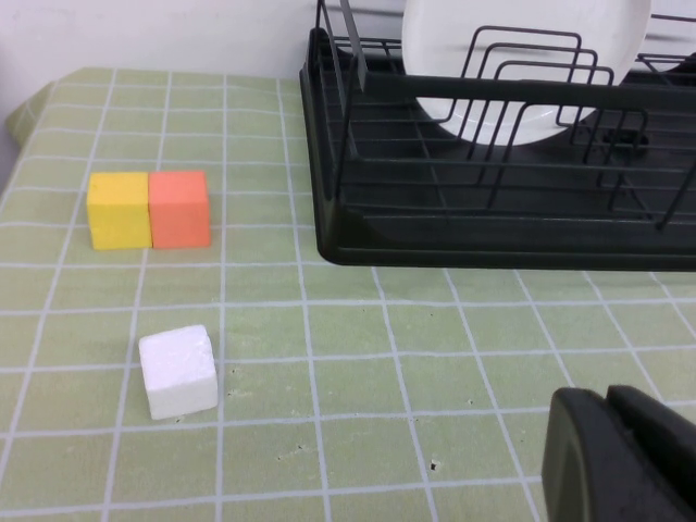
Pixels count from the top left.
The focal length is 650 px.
[request] I want to know how far the orange cube at 179,208 is from the camera. Round it. Tell me briefly.
[reply] 41 cm or so.
[request] I'm about to grab the small white cube at 179,371. How wide is it? Round it. Answer in a sentence.
[reply] I'd put it at 3 cm.
[request] The small white cube at 179,371 vs the yellow cube at 117,210, which is nearer the lens? Tell me briefly.
[reply] The small white cube.
